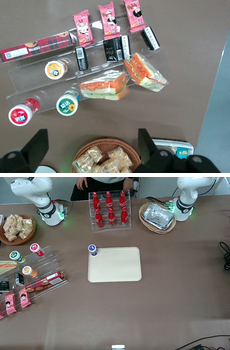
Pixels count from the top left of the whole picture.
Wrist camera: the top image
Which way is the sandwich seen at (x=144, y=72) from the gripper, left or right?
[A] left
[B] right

B

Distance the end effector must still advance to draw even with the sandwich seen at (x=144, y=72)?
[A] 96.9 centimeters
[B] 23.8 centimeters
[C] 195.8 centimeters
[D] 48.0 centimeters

B

